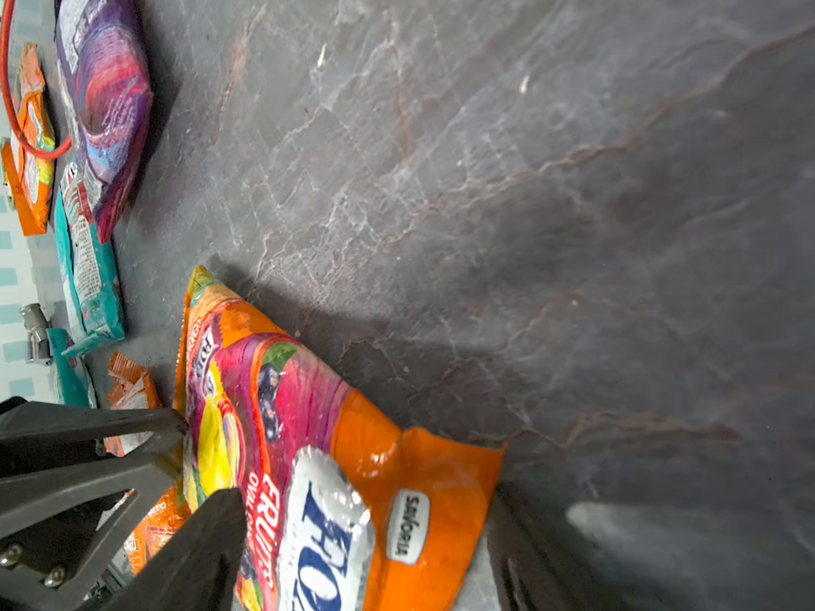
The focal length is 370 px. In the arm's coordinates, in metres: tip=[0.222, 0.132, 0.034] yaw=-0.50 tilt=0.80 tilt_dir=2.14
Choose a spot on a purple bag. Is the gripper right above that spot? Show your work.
Purple bag: at (108, 95)
Spot straight below the gripper: (371, 512)
Gap right in the image ≈ -0.185 m
Gap up in the image ≈ 0.142 m
Image right, in the arm's axes = (cos(yaw), sin(yaw)) = (cos(-0.50), sin(-0.50)) = (0.878, -0.479)
Image up, in the arm's axes = (-sin(yaw), cos(yaw)) = (0.479, 0.878)
Move = gap right · image right + gap up · image up = -0.185 · (0.878, -0.479) + 0.142 · (0.479, 0.878) = (-0.094, 0.213) m
Target = tip + move = (0.222, 0.132) + (-0.094, 0.213) = (0.128, 0.345) m
Distance to move = √((-0.094)² + 0.213²) = 0.233 m
Lined up (within 0.02 m)? 0.233 ≥ 0.02, so no
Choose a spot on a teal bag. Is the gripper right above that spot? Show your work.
Teal bag: at (86, 258)
Spot straight below the gripper: (371, 512)
Gap right in the image ≈ -0.309 m
Gap up in the image ≈ 0.060 m
Image right, in the arm's axes = (cos(yaw), sin(yaw)) = (cos(-0.50), sin(-0.50)) = (0.878, -0.479)
Image up, in the arm's axes = (-sin(yaw), cos(yaw)) = (0.479, 0.878)
Move = gap right · image right + gap up · image up = -0.309 · (0.878, -0.479) + 0.060 · (0.479, 0.878) = (-0.243, 0.201) m
Target = tip + move = (0.222, 0.132) + (-0.243, 0.201) = (-0.021, 0.333) m
Distance to move = √((-0.243)² + 0.201²) = 0.315 m
Lined up (within 0.02 m)? 0.315 ≥ 0.02, so no
